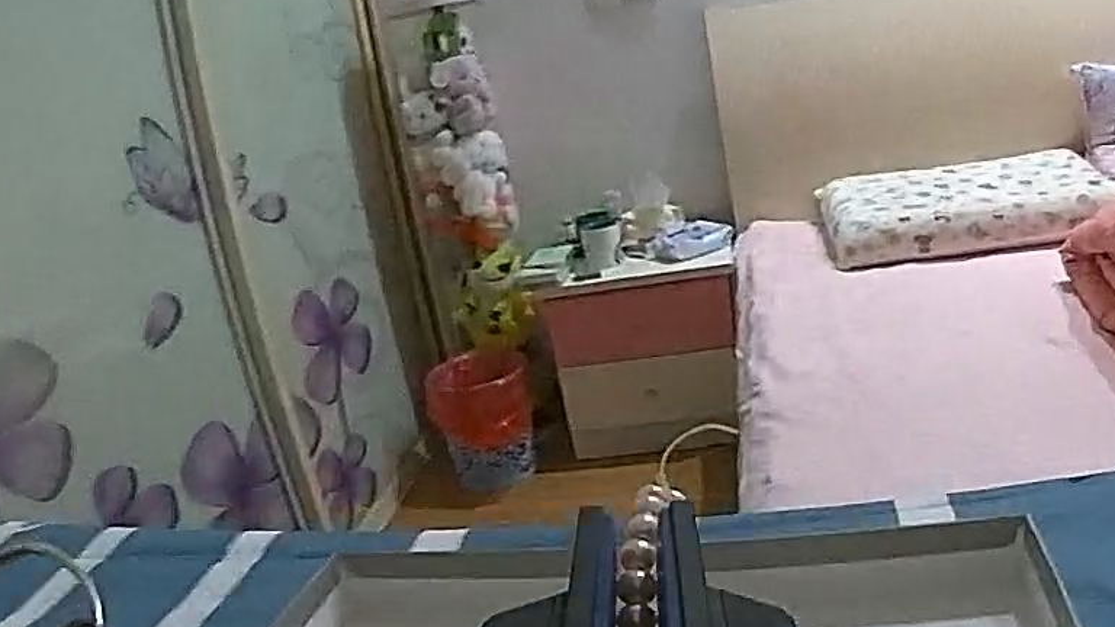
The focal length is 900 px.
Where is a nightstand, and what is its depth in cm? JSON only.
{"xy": [640, 343], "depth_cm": 208.5}
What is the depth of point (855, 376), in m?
1.343
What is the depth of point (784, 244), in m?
2.061
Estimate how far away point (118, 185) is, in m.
1.294
